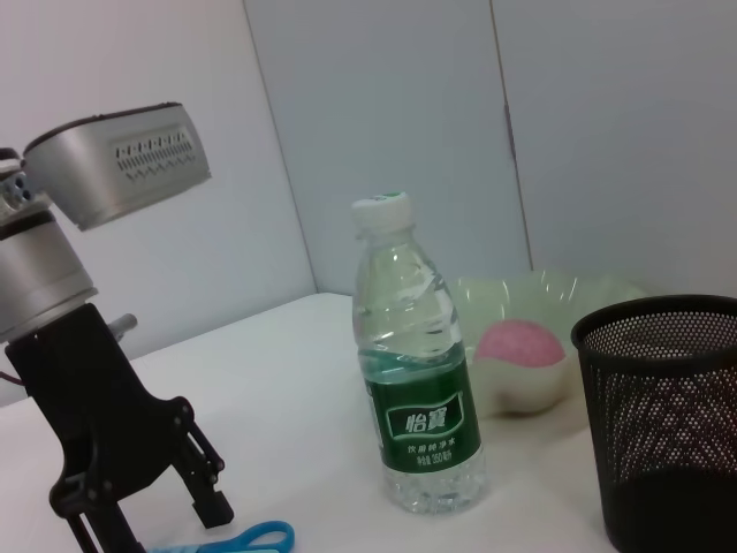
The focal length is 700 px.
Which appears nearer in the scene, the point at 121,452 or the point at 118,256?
the point at 121,452

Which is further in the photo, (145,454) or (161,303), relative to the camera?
(161,303)

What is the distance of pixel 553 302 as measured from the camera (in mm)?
601

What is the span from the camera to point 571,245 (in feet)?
1.98

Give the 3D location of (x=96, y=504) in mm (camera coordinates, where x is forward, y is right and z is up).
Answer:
(325, -129, -104)

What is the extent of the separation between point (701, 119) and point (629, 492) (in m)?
0.29

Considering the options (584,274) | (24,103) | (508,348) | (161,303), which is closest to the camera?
(508,348)

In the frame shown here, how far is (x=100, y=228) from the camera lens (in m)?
0.83

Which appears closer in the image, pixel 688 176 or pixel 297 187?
pixel 688 176

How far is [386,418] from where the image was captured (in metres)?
0.38

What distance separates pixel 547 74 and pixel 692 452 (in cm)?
36.3

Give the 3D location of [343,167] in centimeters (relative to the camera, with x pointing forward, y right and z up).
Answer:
(83.6, -3.9, 13.3)

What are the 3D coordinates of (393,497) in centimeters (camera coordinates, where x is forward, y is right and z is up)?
(41.6, 1.0, -13.0)

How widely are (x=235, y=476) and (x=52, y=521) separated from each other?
0.13 metres

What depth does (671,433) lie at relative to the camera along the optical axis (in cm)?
29.3

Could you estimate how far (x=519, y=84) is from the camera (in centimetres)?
59.3

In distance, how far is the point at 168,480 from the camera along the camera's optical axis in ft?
1.65

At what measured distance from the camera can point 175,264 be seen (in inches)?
34.67

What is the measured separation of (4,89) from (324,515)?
0.61 meters

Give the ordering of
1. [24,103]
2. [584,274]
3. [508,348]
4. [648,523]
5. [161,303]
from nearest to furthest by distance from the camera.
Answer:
[648,523], [508,348], [584,274], [24,103], [161,303]

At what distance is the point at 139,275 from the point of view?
860mm

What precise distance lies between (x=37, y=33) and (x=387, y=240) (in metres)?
0.60

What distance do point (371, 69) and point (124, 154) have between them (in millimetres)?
458
